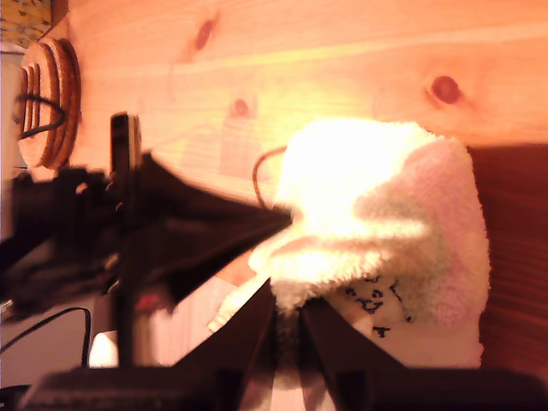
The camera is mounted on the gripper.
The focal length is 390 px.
Looking at this photo, what's the depth of the spot at pixel (277, 211)?
(A) 2 inches
(B) 4 inches
(C) 9 inches
(D) 1 inch

C

Looking at this photo, what's the depth of the spot at pixel (3, 273)?
(A) 7 inches
(B) 13 inches

A

Looking at this photo, what's the depth of the spot at pixel (408, 20)?
(A) 28 inches
(B) 15 inches
(C) 8 inches
(D) 4 inches

C

